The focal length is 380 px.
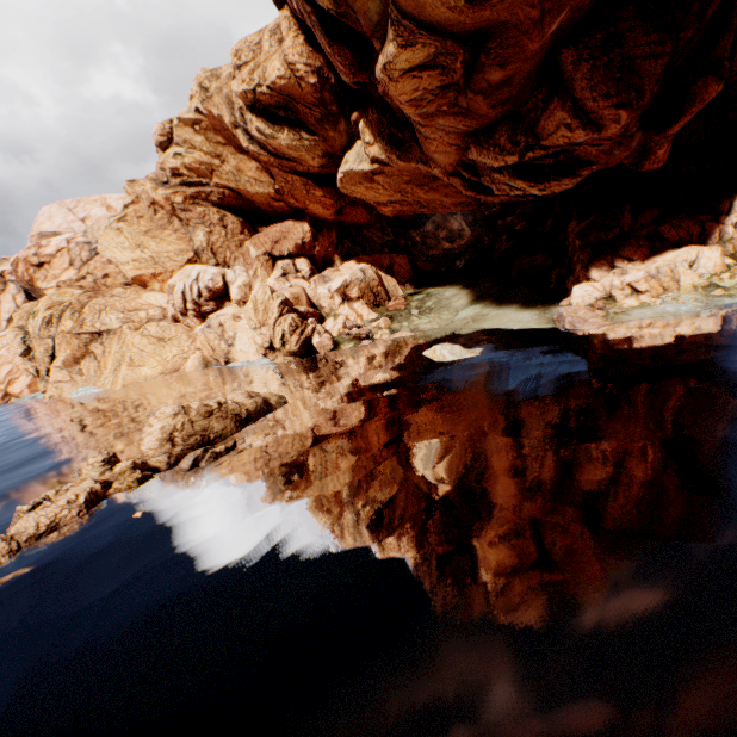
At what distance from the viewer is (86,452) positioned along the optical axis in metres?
25.1

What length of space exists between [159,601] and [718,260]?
39.0 metres

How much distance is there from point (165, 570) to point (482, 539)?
367 inches

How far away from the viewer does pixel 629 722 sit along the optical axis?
555cm

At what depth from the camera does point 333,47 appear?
1048 inches

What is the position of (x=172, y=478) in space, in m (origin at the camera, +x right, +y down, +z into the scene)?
(-9.15, 5.17, 17.89)

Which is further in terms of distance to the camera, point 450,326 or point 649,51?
point 450,326

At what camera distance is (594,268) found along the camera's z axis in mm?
30936

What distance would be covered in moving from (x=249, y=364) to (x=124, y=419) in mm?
15075

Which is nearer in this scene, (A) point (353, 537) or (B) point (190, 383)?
(A) point (353, 537)

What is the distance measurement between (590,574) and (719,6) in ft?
108

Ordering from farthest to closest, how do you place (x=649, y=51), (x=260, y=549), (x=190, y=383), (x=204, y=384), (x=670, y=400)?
1. (x=190, y=383)
2. (x=204, y=384)
3. (x=649, y=51)
4. (x=670, y=400)
5. (x=260, y=549)

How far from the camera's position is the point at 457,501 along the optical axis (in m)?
11.5

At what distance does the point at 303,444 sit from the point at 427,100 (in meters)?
22.3

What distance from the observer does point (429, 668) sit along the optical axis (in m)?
6.92

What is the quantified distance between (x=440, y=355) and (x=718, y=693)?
22.6 m

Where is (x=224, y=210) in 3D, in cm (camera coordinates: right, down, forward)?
(-2035, -2238, 5452)

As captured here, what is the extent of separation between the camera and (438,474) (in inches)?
518

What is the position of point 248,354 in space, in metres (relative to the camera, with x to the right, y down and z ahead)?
(-14.58, -1.64, 46.69)

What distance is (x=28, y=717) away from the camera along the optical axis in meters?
7.81

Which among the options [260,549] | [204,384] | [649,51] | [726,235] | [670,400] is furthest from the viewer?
[204,384]

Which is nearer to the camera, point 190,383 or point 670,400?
point 670,400

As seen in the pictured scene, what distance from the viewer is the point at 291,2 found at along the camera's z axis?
31035 millimetres
